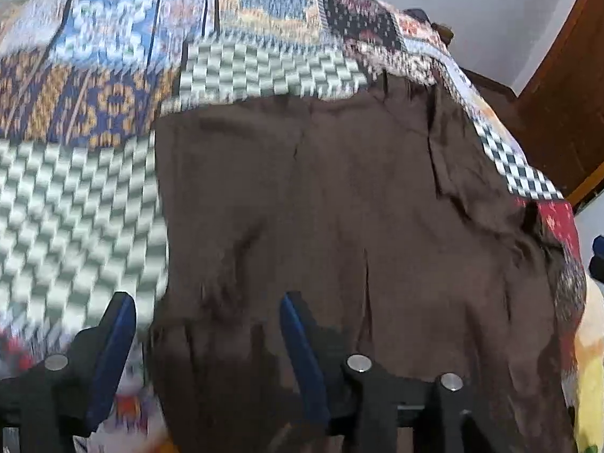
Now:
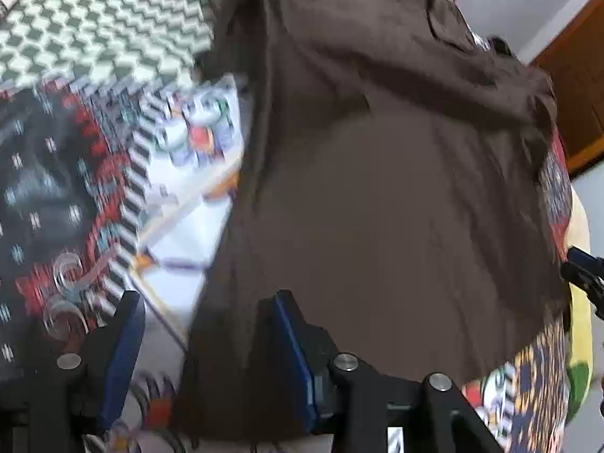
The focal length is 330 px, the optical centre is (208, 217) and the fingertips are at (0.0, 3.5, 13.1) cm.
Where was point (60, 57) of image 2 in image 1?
[4, 270]
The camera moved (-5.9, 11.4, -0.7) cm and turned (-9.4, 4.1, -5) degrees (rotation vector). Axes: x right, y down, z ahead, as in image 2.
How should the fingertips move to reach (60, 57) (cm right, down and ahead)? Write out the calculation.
In image 1: (4, 270)
Lens distortion: too large to triangulate
Depth ≈ 21.2 cm
Right of the camera ≈ -11.3 cm
Down from the camera ≈ -12.2 cm
Offset = (right, down, depth) − fingertips = (-11.3, -12.2, 21.2) − (0.0, 3.5, 13.1) = (-11.3, -15.7, 8.1) cm
Would closing now pinch that exact spot? no
